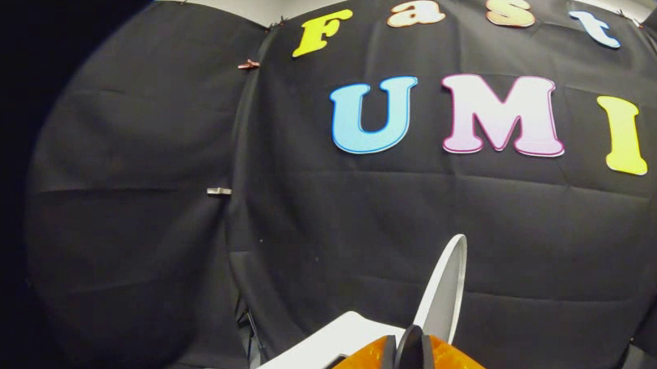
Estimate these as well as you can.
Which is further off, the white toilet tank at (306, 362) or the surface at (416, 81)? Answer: The surface at (416, 81) is more distant.
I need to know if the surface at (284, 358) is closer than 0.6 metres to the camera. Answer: Yes.
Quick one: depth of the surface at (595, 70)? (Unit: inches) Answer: Roughly 18.8 inches.
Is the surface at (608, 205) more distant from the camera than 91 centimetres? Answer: No.
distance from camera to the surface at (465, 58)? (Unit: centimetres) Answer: I'd estimate 75.1 centimetres.
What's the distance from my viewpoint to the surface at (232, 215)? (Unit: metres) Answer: Looks like 1.188 metres.
